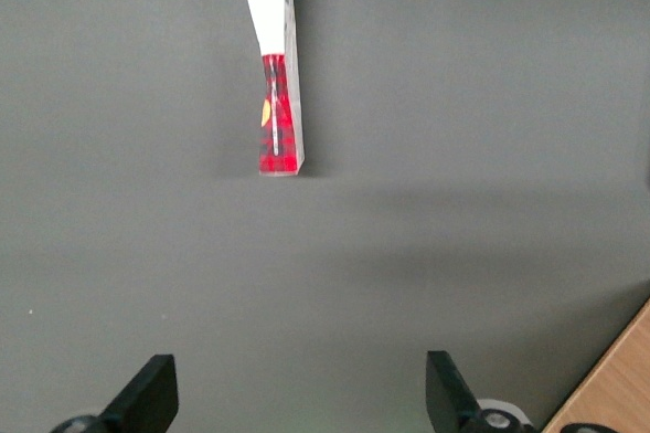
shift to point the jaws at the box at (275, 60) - 1.5 inches to the left, 6.4 inches up
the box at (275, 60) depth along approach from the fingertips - 10.8 inches
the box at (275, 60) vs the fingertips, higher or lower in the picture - higher
